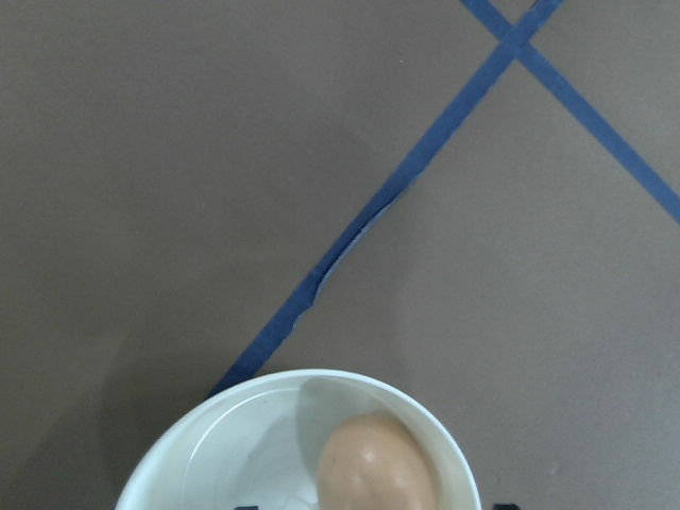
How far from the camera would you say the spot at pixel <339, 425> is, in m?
Around 0.198 m.
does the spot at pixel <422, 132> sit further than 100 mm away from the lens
Yes.
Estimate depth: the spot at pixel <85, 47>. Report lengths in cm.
Looks like 18.4 cm.
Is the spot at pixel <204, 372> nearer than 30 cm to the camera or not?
Yes.
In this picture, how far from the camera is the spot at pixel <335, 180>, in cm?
It's 20.4 cm away.
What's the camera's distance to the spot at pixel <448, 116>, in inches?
Looks like 8.4 in.
